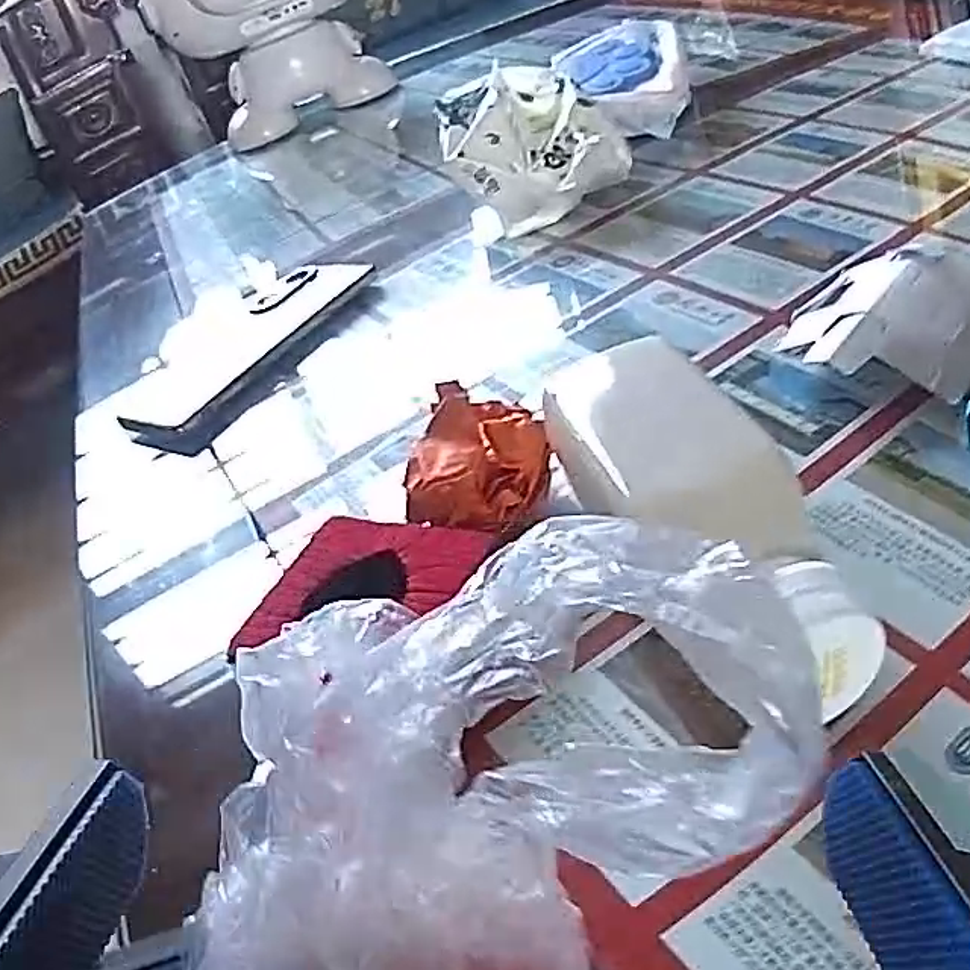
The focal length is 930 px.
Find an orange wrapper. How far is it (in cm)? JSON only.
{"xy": [476, 459], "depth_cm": 30.4}
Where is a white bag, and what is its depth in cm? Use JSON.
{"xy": [537, 141], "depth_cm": 51.7}
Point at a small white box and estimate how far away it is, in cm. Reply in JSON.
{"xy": [916, 316], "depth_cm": 30.4}
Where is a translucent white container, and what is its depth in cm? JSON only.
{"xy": [673, 452], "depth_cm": 24.2}
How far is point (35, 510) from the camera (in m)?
1.649
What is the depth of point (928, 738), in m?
0.207
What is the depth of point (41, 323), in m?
1.544
